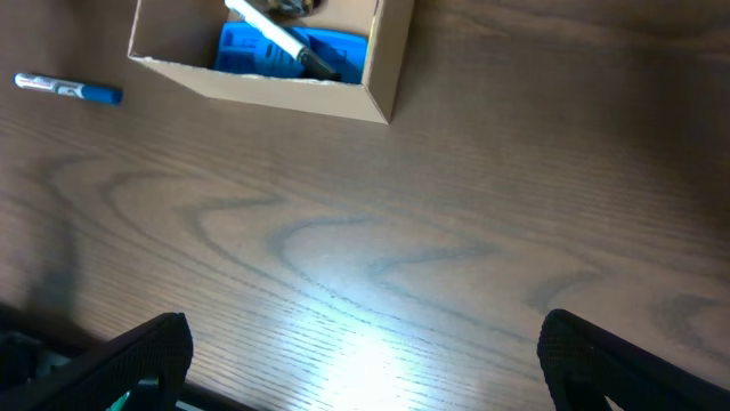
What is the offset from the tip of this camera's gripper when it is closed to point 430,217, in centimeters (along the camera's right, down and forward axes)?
(6.0, -2.3, 22.7)

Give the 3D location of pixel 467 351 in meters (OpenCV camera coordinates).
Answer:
(0.089, 0.124, 0.311)

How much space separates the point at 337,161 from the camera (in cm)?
34.2

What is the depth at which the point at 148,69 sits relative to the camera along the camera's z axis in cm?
39.0

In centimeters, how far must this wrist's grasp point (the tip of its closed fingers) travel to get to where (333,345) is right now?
26.0

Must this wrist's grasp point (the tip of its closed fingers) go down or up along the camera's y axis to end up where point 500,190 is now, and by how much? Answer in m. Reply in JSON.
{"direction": "up", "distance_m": 0.047}

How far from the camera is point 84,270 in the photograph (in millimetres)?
398

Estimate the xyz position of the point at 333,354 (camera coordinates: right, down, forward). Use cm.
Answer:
(-2.5, 13.7, 33.6)

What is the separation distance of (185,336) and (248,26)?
0.32 meters

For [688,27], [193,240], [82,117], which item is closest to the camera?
[688,27]

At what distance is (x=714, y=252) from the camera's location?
276 mm

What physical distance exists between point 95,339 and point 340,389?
0.27 m

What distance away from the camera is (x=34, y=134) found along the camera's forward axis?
420 millimetres

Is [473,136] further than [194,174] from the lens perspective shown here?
No

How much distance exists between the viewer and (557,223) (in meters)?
0.30

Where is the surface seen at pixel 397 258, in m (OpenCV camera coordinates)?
(0.032, 0.048, 0.327)

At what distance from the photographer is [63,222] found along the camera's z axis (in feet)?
1.33

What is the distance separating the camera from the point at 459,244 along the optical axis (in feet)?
1.04

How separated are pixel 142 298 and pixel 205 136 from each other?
0.593 feet

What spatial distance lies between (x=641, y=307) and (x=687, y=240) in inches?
2.42

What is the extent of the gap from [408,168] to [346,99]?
0.287ft

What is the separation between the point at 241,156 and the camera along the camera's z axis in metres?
0.36

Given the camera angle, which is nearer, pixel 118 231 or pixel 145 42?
pixel 145 42

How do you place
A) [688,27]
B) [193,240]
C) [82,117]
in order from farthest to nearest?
[82,117]
[193,240]
[688,27]

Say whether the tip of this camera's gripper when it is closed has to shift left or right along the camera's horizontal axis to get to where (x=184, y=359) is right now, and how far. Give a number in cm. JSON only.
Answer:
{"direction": "left", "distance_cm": 4.5}

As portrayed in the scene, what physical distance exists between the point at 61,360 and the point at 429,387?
0.36m
